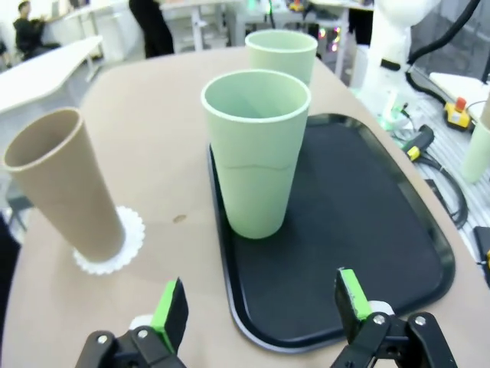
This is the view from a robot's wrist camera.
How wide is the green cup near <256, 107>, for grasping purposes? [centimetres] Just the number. 7.5
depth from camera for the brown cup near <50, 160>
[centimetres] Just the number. 17.3
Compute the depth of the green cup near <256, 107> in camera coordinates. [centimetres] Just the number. 25.6
